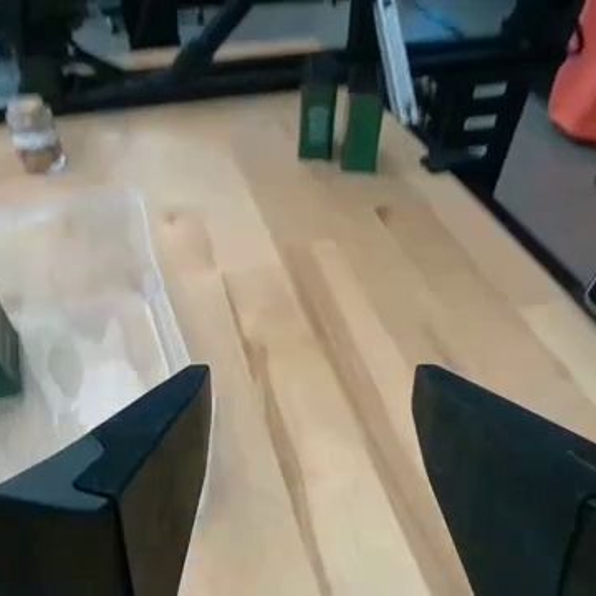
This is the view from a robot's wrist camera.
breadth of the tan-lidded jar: 0.038 m
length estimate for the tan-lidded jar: 0.068 m
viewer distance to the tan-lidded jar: 0.474 m
